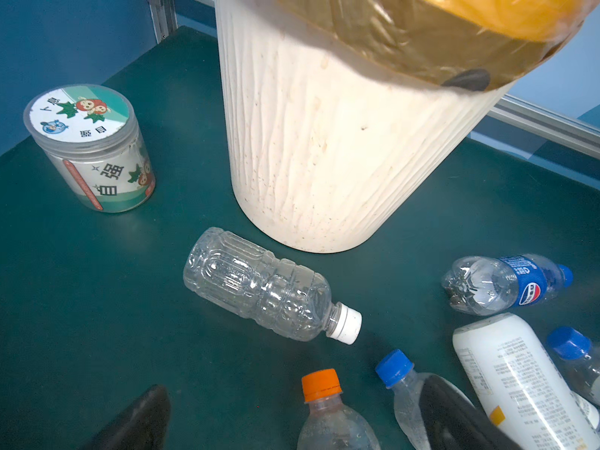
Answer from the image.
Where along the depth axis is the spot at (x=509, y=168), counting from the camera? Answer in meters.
0.479m
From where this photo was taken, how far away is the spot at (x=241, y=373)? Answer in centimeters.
21.3cm
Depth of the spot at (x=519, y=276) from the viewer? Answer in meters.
0.271m
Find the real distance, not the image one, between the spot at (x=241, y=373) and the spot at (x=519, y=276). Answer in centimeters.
29.7cm
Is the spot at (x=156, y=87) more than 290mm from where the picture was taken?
yes
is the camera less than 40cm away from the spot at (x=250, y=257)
yes
